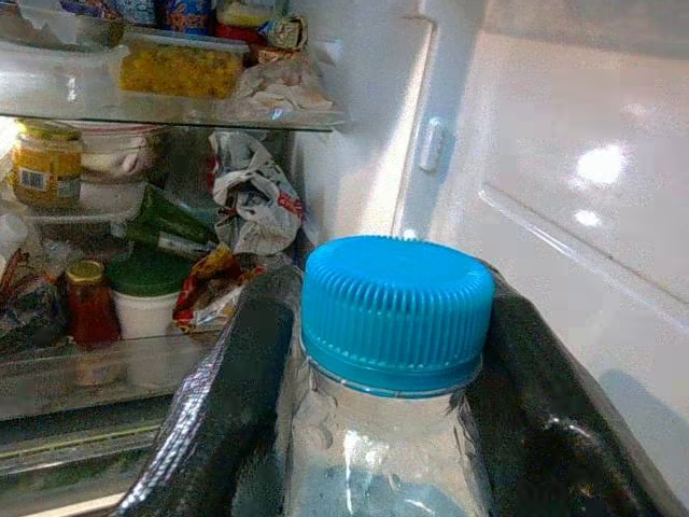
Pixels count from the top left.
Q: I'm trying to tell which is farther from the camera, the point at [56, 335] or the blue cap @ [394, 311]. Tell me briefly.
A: Looks like the point at [56, 335].
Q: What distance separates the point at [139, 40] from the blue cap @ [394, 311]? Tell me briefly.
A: Roughly 51.8 cm.
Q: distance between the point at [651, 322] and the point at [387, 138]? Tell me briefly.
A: About 24.9 cm apart.
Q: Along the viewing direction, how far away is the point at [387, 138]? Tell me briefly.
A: 36.8 cm.
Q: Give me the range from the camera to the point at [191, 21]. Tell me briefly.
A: About 56.8 cm from the camera.
